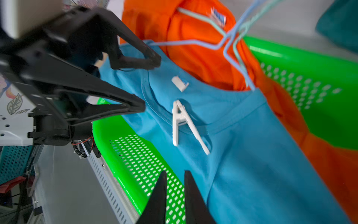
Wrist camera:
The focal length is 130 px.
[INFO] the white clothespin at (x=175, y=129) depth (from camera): 16.3 centimetres.
